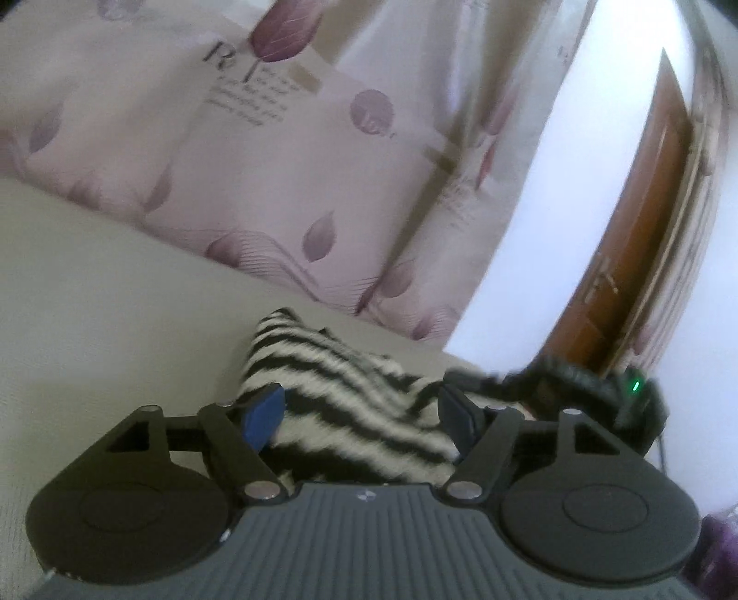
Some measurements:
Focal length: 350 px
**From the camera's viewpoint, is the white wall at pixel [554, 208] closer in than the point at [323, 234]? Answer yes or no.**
no

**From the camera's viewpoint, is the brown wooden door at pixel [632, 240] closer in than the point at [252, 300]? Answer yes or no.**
no

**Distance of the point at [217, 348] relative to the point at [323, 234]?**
About 0.327 m.

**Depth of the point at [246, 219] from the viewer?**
Roughly 0.487 m from the viewpoint.

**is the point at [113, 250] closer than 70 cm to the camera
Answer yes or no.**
yes

